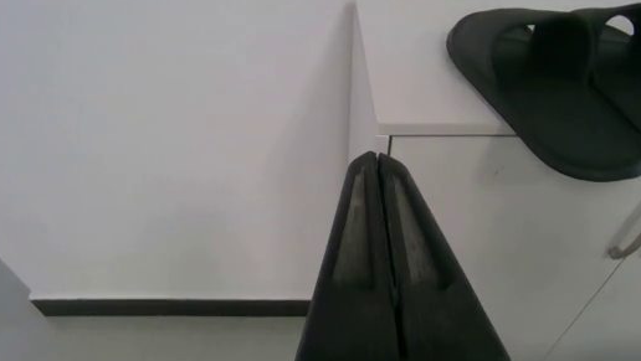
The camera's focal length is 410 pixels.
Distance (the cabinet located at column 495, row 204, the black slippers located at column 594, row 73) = 74 mm
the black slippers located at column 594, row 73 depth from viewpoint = 176 mm
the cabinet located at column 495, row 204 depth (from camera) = 195 mm
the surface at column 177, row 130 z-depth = 364 mm
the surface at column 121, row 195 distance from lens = 426 mm
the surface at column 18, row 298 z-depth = 618 mm
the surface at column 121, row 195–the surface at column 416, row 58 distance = 346 mm
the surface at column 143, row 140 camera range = 374 mm
